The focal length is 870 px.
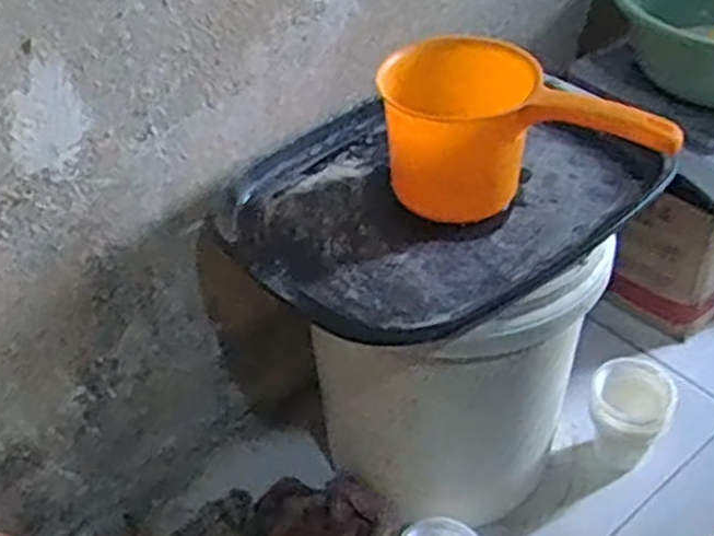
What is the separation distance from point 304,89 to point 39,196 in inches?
10.78

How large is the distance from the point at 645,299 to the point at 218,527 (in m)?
0.661

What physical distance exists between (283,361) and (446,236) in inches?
12.89

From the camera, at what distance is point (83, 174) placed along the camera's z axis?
73.1 cm

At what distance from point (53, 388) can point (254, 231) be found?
26.0cm

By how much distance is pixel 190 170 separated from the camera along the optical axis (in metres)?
0.806

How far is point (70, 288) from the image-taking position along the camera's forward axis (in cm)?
78.2

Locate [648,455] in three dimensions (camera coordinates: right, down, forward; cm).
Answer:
(36.0, 23.1, 107.2)

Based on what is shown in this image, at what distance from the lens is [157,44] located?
2.380 ft

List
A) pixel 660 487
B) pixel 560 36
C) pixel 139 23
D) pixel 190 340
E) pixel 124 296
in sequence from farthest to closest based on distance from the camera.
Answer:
pixel 560 36
pixel 660 487
pixel 190 340
pixel 124 296
pixel 139 23

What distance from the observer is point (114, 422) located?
90.0 centimetres

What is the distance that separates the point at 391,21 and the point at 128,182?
0.319 meters

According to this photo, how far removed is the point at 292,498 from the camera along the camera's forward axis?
0.942m

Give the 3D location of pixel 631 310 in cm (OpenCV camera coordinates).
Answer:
(38.2, 5.9, 121.1)

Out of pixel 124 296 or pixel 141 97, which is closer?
pixel 141 97

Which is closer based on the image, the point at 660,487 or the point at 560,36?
the point at 660,487

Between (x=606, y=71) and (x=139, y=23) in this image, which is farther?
(x=606, y=71)

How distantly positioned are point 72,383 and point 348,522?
1.056ft

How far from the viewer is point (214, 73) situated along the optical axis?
2.545 ft

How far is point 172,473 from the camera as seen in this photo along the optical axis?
0.984 meters

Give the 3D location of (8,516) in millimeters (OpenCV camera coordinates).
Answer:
(-344, 245, 864)

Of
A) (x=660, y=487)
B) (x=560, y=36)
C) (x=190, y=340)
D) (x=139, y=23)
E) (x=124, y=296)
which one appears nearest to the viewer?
(x=139, y=23)

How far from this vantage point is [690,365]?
1164 millimetres
